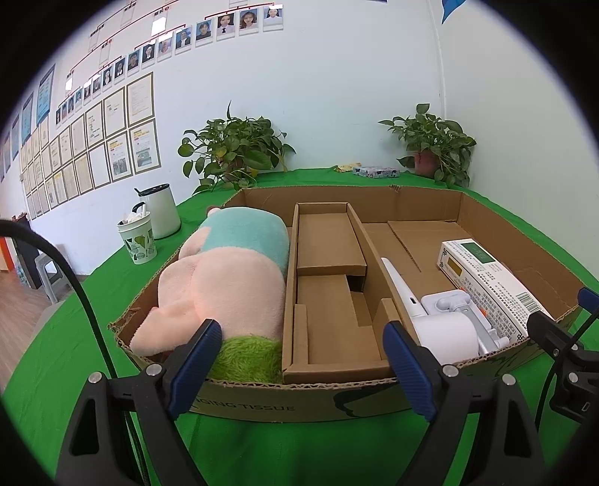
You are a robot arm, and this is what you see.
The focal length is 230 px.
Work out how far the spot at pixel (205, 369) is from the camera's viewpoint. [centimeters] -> Along the camera's viewing axis, the spot at pixel (205, 369) is 8.9 centimeters out.
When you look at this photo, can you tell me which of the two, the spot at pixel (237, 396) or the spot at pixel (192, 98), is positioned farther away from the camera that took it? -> Ranking the spot at pixel (237, 396) and the spot at pixel (192, 98) by depth, the farther comes out as the spot at pixel (192, 98).
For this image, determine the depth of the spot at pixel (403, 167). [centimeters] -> The distance between the lens and the spot at pixel (403, 167) is 115.6 centimeters.
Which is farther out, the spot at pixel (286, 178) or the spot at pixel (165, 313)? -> In terms of distance to the camera, between the spot at pixel (286, 178) and the spot at pixel (165, 313) the larger belongs to the spot at pixel (286, 178).
